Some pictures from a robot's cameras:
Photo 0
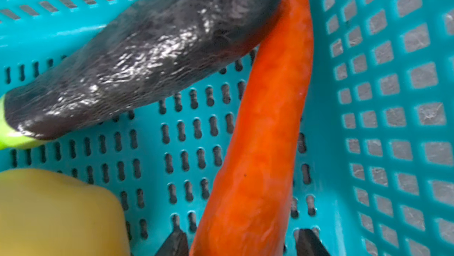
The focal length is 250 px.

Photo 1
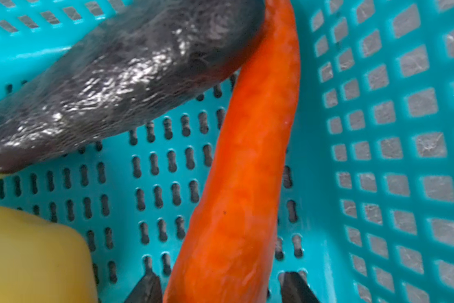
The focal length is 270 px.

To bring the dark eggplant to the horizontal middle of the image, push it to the right.
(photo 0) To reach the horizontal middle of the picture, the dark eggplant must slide right.
